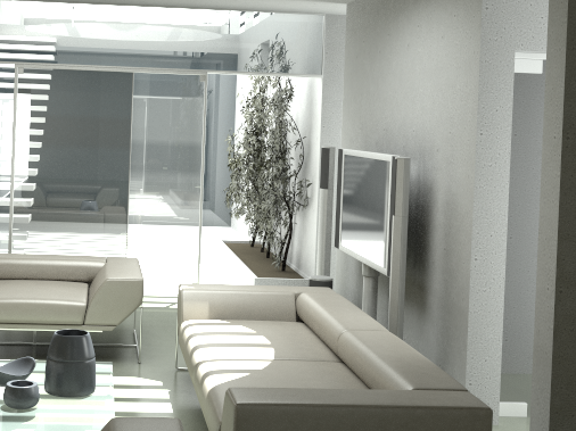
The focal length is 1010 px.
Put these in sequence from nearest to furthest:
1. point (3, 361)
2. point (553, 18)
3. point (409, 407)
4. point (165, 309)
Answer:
point (409, 407), point (553, 18), point (3, 361), point (165, 309)

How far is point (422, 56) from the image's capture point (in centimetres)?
669

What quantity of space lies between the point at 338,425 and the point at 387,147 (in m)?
3.74

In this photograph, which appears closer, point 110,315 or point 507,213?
point 507,213

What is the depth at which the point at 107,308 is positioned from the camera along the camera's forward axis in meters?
6.69

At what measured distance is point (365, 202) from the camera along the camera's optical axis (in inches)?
281

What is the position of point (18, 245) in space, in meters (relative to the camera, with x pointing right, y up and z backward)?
(-2.49, -0.28, -9.19)

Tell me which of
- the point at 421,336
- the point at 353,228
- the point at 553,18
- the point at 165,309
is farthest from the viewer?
the point at 165,309

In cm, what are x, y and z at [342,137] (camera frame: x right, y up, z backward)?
(46, 68, -881)

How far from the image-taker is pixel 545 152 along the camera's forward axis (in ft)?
16.1

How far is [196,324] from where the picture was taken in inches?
240

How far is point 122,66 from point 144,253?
1.76 m

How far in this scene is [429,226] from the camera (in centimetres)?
651

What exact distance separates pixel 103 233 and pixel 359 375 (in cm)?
484

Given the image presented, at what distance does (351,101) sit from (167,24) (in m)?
1.99

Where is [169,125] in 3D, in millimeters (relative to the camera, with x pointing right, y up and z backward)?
(-1106, 836, -9336)

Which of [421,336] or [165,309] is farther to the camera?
[165,309]

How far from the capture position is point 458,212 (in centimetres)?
602

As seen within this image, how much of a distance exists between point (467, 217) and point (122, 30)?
4.54 metres

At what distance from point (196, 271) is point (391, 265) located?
372cm

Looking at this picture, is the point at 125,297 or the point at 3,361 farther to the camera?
the point at 125,297

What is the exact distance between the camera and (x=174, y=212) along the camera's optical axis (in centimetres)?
942

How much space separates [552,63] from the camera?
190 inches
